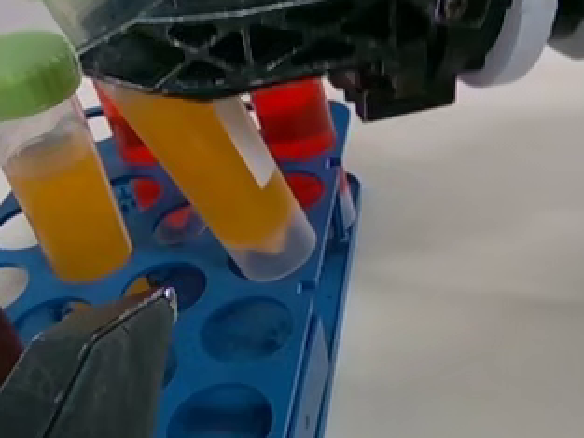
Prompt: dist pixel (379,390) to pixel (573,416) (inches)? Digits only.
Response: 2.6

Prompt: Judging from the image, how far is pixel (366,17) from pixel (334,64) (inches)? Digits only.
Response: 0.5

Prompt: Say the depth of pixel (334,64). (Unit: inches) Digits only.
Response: 7.0

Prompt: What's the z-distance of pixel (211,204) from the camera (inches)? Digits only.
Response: 8.6

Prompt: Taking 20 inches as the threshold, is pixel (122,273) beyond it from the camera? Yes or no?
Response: No

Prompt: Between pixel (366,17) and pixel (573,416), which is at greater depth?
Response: pixel (573,416)

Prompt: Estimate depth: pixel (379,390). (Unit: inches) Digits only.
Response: 9.8

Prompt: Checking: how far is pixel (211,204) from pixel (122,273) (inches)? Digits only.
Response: 1.9

